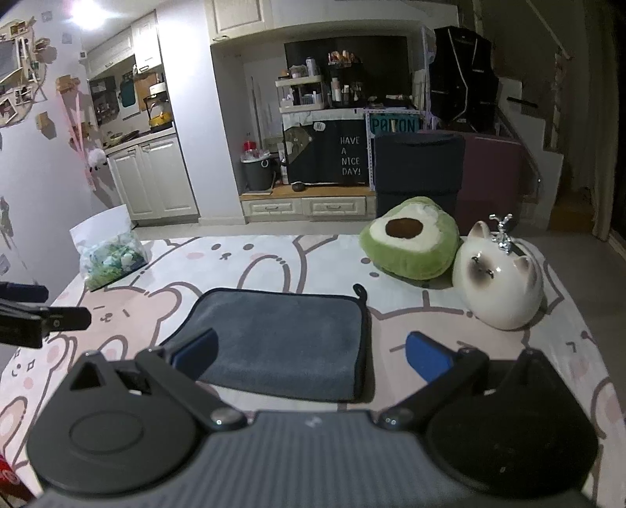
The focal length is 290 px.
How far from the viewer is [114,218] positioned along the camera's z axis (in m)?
0.597

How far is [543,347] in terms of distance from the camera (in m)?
0.329

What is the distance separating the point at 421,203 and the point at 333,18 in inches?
64.53

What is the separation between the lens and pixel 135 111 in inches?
91.76

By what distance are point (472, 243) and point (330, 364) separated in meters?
0.289

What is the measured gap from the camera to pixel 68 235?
0.839 m

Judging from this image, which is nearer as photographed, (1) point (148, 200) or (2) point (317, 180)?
(2) point (317, 180)

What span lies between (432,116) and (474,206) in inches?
25.83

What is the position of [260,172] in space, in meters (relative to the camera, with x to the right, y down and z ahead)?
(-0.410, -0.738, 2.181)

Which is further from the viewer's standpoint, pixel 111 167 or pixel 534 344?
pixel 111 167

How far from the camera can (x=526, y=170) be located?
165.8 cm

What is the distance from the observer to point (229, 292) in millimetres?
512

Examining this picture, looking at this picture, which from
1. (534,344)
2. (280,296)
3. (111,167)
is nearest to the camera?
(534,344)

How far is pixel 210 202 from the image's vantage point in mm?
2332

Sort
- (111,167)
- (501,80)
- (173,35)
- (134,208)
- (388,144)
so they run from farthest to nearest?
(134,208) > (111,167) > (173,35) > (501,80) > (388,144)

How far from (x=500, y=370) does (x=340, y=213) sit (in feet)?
7.119

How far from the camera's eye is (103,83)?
2013 mm

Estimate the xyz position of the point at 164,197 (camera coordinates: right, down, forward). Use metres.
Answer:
(-1.375, -0.635, 2.399)

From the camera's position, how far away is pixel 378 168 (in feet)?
3.610

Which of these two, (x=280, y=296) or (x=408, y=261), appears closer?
(x=408, y=261)

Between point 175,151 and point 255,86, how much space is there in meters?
0.866

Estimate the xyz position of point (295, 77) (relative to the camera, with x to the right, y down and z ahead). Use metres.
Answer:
(-0.123, -1.338, 1.752)

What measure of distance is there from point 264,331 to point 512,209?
200.5 centimetres
